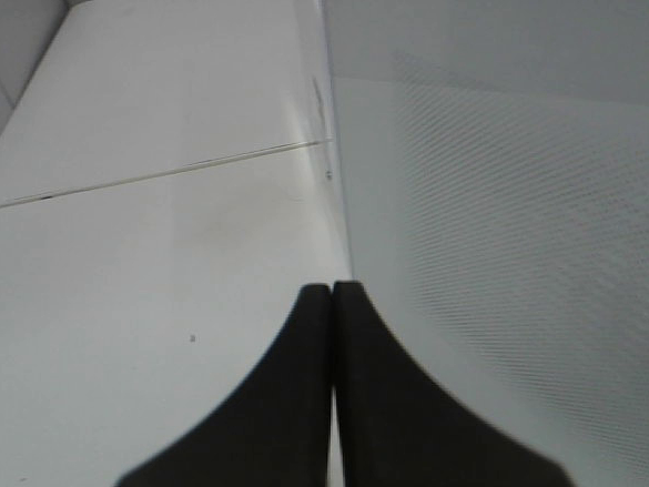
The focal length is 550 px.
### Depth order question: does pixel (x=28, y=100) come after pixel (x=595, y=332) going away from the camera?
yep

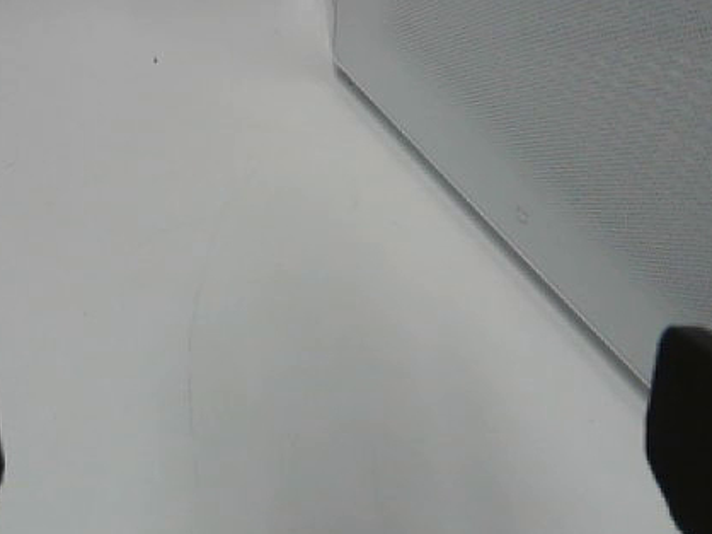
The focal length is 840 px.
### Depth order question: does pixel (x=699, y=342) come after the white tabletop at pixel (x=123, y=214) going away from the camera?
nope

